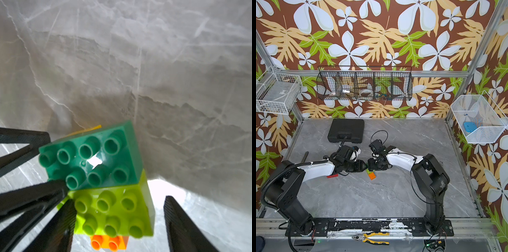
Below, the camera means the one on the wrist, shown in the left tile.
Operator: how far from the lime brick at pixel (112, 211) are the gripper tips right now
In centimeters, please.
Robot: 0.9 cm
